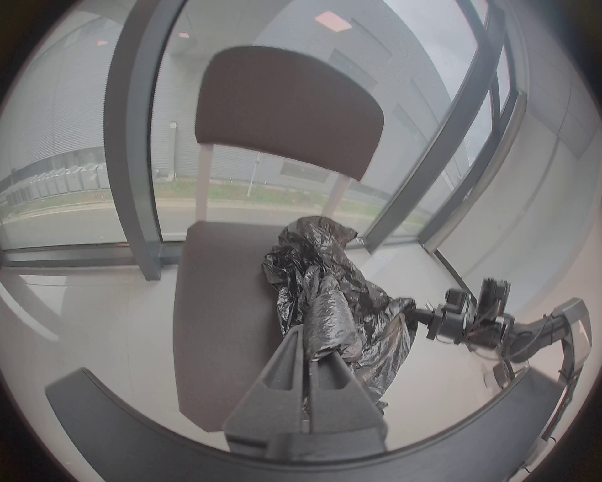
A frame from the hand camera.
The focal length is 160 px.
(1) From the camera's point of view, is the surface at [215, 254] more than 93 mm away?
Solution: Yes.
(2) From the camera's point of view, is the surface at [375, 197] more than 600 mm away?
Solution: Yes.
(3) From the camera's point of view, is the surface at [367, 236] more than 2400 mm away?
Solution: No.
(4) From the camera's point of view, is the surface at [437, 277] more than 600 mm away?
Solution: Yes.
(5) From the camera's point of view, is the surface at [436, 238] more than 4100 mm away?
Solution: No.
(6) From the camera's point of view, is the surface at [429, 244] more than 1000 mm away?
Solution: Yes.
